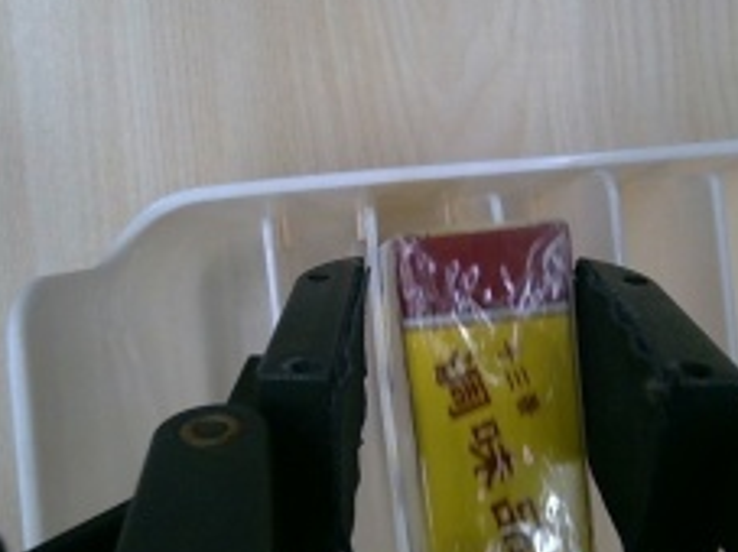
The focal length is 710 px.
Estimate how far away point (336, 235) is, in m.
0.215
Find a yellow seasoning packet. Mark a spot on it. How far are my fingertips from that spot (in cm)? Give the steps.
Where the fingertips would meet: pixel (454, 304), depth ≈ 11.2 cm
Yellow seasoning packet: pixel (482, 284), depth ≈ 8.8 cm
Forward = object depth - fingertip depth = 8.8 - 11.2 = -2.4 cm
Right of the fingertips ≈ 0.2 cm
Down from the fingertips ≈ -0.4 cm
Distance = √(forward² + right² + down²) = √((-2.4)² + 0.2² + (-0.4)²) = 2.4 cm
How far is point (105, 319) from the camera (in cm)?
20.7
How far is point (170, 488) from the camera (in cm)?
6.2
